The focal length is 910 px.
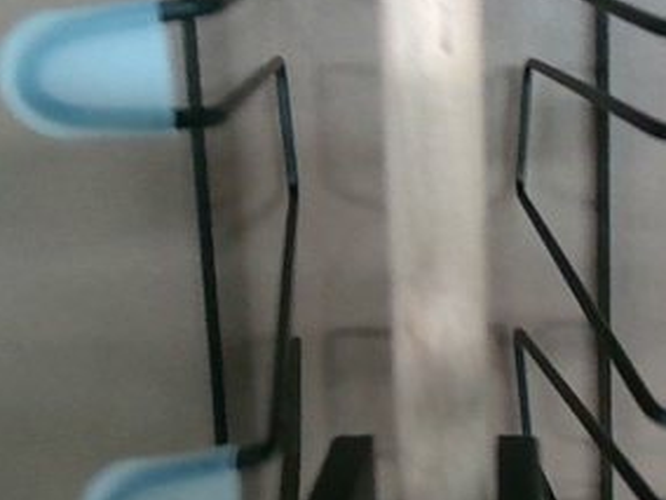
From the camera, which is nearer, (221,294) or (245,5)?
(245,5)

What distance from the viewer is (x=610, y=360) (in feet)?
1.04

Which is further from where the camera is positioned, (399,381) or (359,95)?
(359,95)

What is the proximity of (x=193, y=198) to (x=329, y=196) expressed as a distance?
0.145 feet

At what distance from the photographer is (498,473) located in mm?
159

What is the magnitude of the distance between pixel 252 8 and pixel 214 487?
6.77 inches

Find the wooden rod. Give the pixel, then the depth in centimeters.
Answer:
[432, 41], 12.5 centimeters

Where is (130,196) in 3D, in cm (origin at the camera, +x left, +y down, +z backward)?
(6.5, -1.8, -31.2)

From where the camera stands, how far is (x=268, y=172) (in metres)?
0.31

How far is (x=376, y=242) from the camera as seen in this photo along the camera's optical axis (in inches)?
12.26

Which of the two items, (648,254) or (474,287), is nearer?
(474,287)

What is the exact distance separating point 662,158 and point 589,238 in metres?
0.04

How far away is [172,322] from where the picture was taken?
0.32m

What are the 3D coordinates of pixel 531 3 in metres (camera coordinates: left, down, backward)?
(-0.065, -0.081, -0.287)

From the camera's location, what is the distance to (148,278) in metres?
0.32

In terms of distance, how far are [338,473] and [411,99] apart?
6.4 cm

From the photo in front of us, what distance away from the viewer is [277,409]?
0.33 meters

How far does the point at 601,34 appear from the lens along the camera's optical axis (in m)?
0.29
